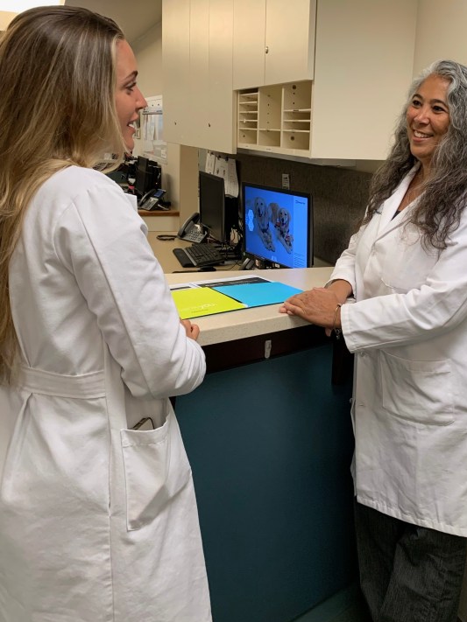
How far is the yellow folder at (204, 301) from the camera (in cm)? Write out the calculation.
Opposite edges: (178, 313), (243, 304)
Actual size across the line of sight ≈ 13.8 cm
Size in the image = √((243 − 178)² + (313 − 304)²) = 66 px
Focal length ≈ 630 px
Depth = focal length × actual size / size in the image = 630 × 13.8 / 66 = 131.7 cm
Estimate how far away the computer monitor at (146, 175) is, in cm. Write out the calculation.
Opposite edges: (142, 157), (139, 199)
Actual size across the line of sight ≈ 34.0 cm
Size in the image = √((142 − 139)² + (199 − 157)²) = 42 px
Depth = focal length × actual size / size in the image = 630 × 34.0 / 42 = 510.0 cm
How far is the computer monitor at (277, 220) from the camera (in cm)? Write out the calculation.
Opposite edges: (279, 188), (280, 267)
Actual size across the line of sight ≈ 31.0 cm
Size in the image = √((280 − 279)² + (267 − 188)²) = 79 px
Depth = focal length × actual size / size in the image = 630 × 31.0 / 79 = 247.2 cm
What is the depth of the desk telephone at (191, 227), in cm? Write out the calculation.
Opposite edges: (196, 212), (196, 243)
Actual size across the line of sight ≈ 18.8 cm
Size in the image = 243 − 212 = 31 px
Depth = focal length × actual size / size in the image = 630 × 18.8 / 31 = 382.1 cm
